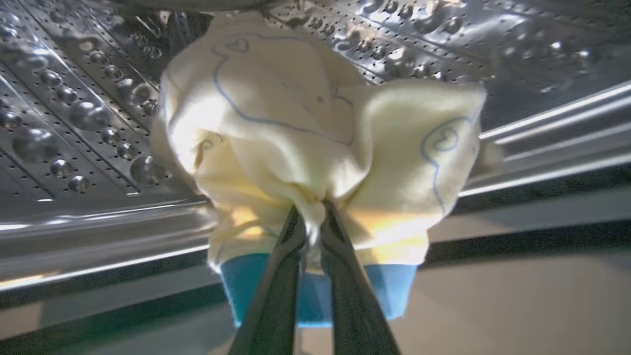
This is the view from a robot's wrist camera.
The spot at <76, 303> from the spot at <122, 286>, distance (centimeters)? Return JSON. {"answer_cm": 1.9}
How far is the spot at <83, 286> from me, looking through this camera (centimeters)? Return JSON. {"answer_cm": 10.9}
Could you estimate how far the spot at <82, 307> is from the camera (centimeters)? Return JSON. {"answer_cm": 10.6}
